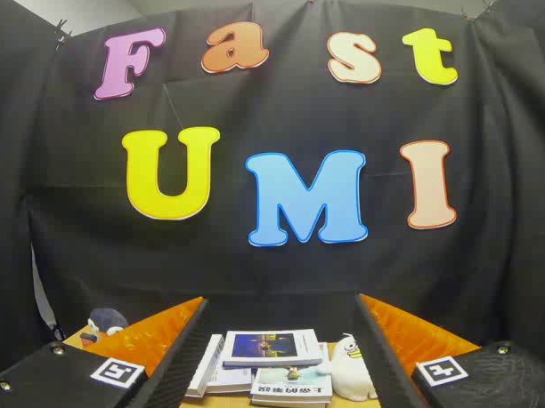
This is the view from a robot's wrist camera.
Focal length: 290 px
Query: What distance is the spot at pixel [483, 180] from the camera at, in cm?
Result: 68.0cm
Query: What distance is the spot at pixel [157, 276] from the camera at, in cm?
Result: 81.0cm
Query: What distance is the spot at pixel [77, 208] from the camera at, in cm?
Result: 81.4cm
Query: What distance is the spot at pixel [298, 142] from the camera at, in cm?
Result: 76.1cm
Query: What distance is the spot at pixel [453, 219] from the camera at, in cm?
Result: 72.0cm
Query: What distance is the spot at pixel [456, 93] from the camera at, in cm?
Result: 69.9cm
